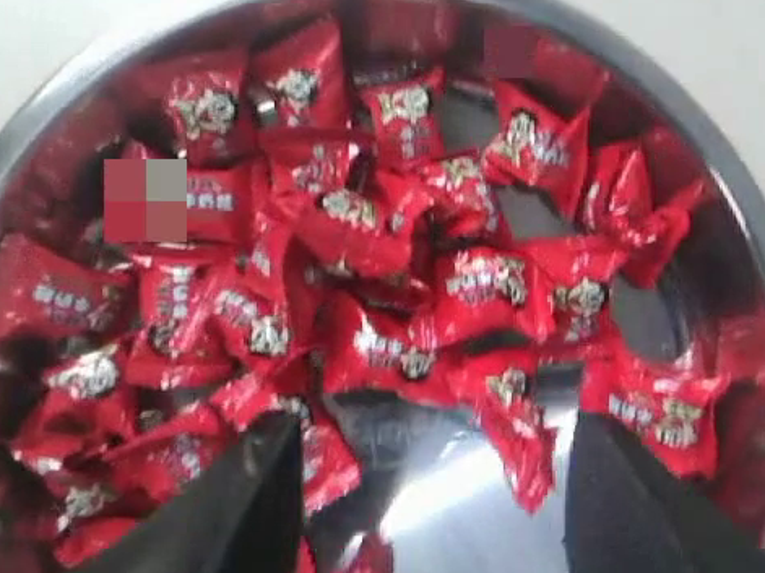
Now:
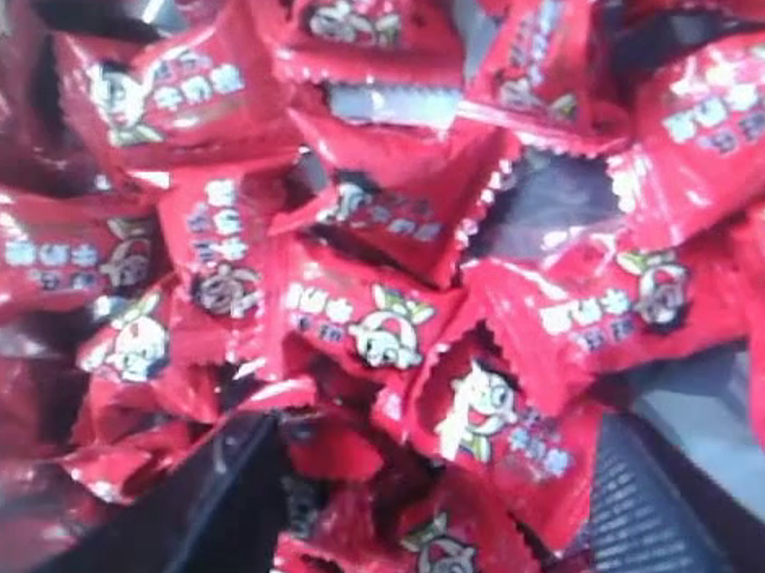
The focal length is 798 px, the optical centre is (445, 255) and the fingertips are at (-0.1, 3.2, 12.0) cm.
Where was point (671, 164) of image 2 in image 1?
[443, 305]
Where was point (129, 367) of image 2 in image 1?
[88, 388]
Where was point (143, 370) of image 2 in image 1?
[95, 393]
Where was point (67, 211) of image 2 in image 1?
[80, 273]
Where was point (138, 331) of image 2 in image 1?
[98, 367]
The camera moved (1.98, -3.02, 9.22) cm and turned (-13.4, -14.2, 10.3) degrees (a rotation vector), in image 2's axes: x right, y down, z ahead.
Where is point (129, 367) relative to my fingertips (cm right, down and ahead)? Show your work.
Match in image 1: (88, 388)
Lens distortion: small
Without the rotation = (88, 388) rotated by (13.4, 14.2, -10.3) degrees = (320, 237)
Parallax in x = 320 − 129 = 191 px
Pixels from centre = 320 − 445 = -125 px
Depth = (focal length × move right − pixels from centre × move ahead) ÷ parallax = (798 × 1.98 − (-125) × 9.22) ÷ 191 = (1580.04 − (-1152.5)) ÷ 191 = 2732.54 ÷ 191 = 14.3 cm
Right of the camera = (x − centre x) × depth ÷ focal length = (129 − 445) × 14.3 ÷ 798 = -5.7 cm
Down from the camera = (y − centre y) × depth ÷ focal length = (367 − 255) × 14.3 ÷ 798 = 2.0 cm
From the fingertips = (right, down, depth) − fingertips = (-5.7, 2.0, 14.3) − (-0.1, 3.2, 12.0) = (-5.6, -1.2, 2.3) cm
Between the fingers? no
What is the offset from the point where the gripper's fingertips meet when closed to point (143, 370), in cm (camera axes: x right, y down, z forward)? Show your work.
Match in image 1: (95, 393)
Lens distortion: small
Without the rotation = (95, 393) rotated by (13.4, 14.2, -10.3) degrees = (327, 240)
Parallax in x = 327 − 143 = 184 px
Pixels from centre = 327 − 445 = -118 px
Depth = (focal length × move right − pixels from centre × move ahead) ÷ parallax = (798 × 1.98 − (-118) × 9.22) ÷ 184 = (1580.04 − (-1087.96)) ÷ 184 = 2668 ÷ 184 = 14.5 cm
Right of the camera = (x − centre x) × depth ÷ focal length = (143 − 445) × 14.5 ÷ 798 = -5.5 cm
Down from the camera = (y − centre y) × depth ÷ focal length = (370 − 255) × 14.5 ÷ 798 = 2.1 cm
From the fingertips = (right, down, depth) − fingertips = (-5.5, 2.1, 14.5) − (-0.1, 3.2, 12.0) = (-5.4, -1.1, 2.5) cm
Between the fingers? no
